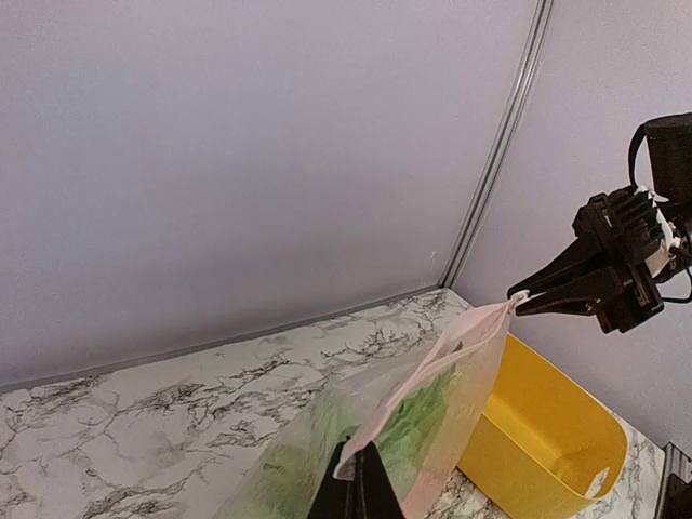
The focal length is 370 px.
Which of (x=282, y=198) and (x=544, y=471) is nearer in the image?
(x=544, y=471)

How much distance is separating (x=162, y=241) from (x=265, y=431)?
0.28 meters

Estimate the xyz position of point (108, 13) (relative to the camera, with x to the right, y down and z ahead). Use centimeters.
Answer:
(-24.8, -25.7, 25.1)

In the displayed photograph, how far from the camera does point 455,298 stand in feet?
2.93

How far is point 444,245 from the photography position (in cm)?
88.9

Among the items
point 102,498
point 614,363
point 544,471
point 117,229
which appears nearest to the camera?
point 102,498

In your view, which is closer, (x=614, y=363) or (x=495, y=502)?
(x=495, y=502)

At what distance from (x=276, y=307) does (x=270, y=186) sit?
21.9 centimetres

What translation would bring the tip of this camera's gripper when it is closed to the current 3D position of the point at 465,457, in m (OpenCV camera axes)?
(0.148, 0.200, 0.331)

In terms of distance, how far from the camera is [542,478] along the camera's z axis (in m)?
0.33

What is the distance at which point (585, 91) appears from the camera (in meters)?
0.64

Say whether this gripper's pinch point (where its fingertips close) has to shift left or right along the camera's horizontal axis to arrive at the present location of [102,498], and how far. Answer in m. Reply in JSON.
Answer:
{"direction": "left", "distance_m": 0.267}

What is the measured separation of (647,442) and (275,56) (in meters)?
0.98

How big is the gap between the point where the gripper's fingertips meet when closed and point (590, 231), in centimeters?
23.7

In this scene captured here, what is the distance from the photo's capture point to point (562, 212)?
0.73 m

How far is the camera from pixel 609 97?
0.60 metres

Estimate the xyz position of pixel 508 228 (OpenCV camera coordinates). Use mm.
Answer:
(385, -94, 844)

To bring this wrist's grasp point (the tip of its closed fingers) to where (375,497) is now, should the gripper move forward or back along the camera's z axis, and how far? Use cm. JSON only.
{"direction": "back", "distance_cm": 2.8}

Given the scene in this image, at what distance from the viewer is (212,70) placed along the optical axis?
0.36 meters

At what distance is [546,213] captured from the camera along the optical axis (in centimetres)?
76.4

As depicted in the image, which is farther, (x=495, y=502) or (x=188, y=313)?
(x=188, y=313)

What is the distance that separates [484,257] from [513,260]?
0.270ft

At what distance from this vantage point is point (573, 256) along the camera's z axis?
0.767 ft

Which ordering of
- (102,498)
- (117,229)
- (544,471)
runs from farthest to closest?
1. (117,229)
2. (544,471)
3. (102,498)

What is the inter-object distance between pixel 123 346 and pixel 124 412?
109mm

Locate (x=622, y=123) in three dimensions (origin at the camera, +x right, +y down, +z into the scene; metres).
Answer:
(0.572, -0.304, 0.589)

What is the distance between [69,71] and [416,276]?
791 mm
